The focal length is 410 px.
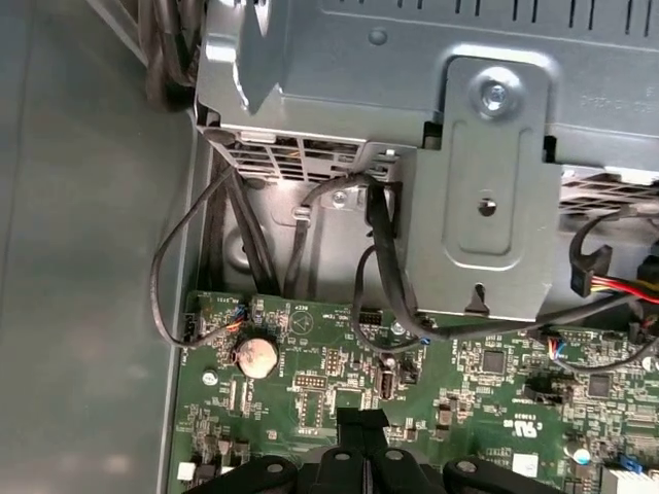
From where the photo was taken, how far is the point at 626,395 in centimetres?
21.3

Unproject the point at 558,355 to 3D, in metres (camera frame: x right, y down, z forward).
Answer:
(0.121, 0.054, 0.213)

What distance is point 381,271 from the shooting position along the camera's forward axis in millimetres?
140

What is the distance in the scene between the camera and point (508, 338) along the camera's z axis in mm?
213

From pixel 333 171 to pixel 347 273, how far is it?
0.064 m

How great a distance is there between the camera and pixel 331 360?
0.692 ft

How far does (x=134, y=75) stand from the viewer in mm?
139

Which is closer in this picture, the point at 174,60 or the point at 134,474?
the point at 174,60

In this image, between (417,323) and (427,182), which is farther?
(417,323)

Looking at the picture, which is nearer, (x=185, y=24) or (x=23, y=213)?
(x=23, y=213)

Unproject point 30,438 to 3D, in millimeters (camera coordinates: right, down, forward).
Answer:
(-77, 48, 103)

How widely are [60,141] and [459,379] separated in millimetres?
199

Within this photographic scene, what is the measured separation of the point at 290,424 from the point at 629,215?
0.194 meters

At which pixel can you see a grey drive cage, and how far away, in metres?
(493, 185), 0.131 metres

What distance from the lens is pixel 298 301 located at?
0.693ft

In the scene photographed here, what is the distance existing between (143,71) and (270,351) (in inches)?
5.29

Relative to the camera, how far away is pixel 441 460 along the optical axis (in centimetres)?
21.1

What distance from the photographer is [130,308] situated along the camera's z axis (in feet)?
0.506

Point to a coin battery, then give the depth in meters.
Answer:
[256,355], 0.204 meters
